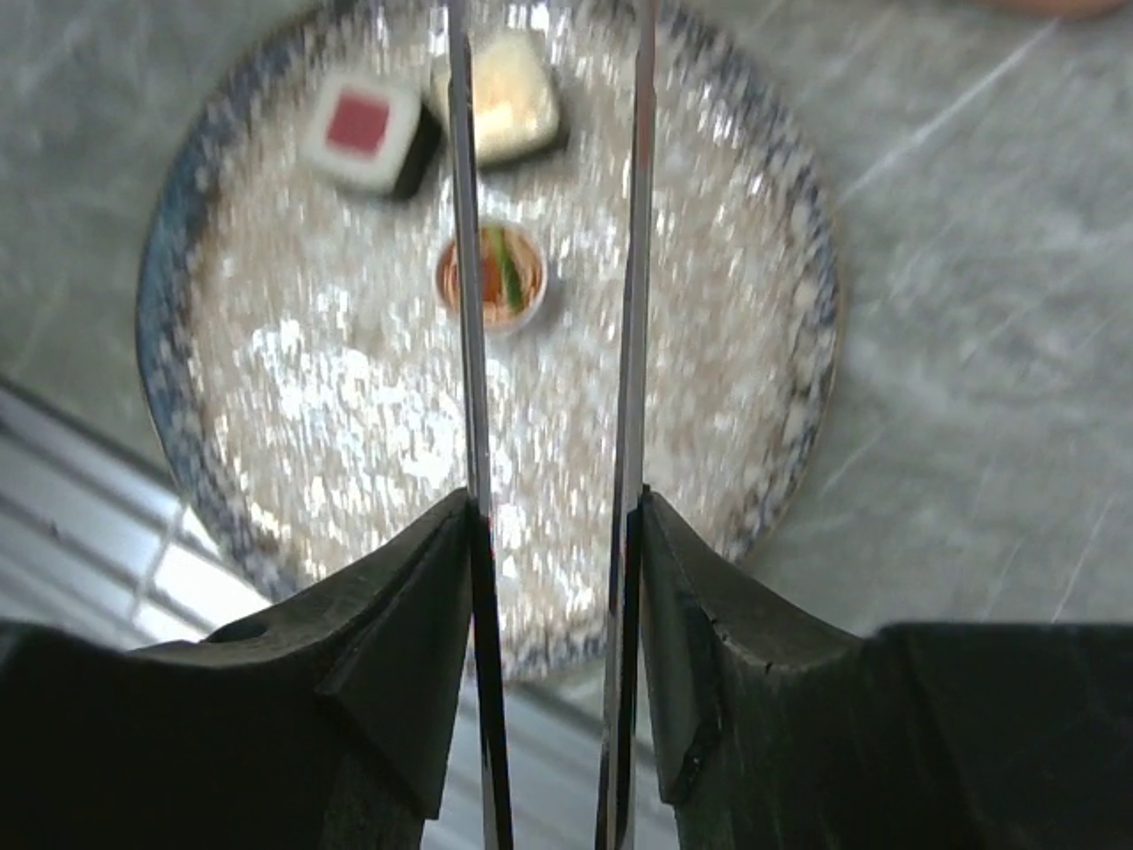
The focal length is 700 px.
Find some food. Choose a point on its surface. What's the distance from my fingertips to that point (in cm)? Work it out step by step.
Where the fingertips would meet: pixel (555, 507), depth ~ 14.9 cm
Food: pixel (372, 137), depth ~ 25.2 cm
Forward = object depth - fingertip depth = 25.2 - 14.9 = 10.3 cm
Right of the fingertips ~ -7.0 cm
Down from the fingertips ~ -12.2 cm
Total distance = sqrt(forward**2 + right**2 + down**2) = sqrt(10.3**2 + (-7.0)**2 + (-12.2)**2) = 17.4 cm
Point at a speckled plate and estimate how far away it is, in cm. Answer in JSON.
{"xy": [301, 346], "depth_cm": 28.3}
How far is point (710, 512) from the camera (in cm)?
25.8
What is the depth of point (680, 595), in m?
0.090
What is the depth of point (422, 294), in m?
0.277
